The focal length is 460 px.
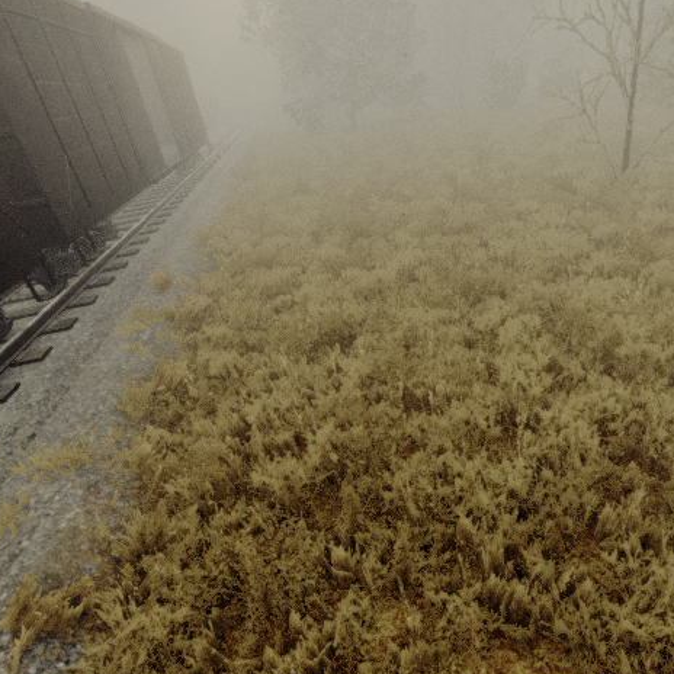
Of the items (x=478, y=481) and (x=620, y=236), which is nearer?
(x=478, y=481)

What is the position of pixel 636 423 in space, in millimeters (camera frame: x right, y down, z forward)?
(2687, 777, 3901)

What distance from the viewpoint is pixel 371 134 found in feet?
99.1

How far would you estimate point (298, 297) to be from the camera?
25.9 feet

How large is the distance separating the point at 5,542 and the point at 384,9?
30848 mm

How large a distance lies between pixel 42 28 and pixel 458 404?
954 centimetres

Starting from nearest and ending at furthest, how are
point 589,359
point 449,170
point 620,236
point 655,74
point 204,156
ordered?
point 589,359, point 620,236, point 449,170, point 655,74, point 204,156

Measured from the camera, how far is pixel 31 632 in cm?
302

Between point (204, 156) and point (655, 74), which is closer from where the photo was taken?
point (655, 74)

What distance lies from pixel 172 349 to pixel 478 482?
5.17m

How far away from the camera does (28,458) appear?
16.4 ft

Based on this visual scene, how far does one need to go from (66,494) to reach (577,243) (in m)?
7.89

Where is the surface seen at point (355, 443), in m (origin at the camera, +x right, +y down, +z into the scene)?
(0.18, 1.00, 4.19)

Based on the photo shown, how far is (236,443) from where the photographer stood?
4943 millimetres

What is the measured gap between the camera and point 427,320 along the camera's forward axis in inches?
241

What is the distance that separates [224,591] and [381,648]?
1.32 meters

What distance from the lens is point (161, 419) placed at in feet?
18.2

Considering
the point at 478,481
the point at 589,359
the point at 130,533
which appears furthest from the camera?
the point at 589,359

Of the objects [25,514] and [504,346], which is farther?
[504,346]

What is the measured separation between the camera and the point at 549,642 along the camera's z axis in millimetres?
2814

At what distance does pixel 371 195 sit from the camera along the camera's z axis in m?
13.8

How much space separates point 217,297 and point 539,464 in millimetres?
6736
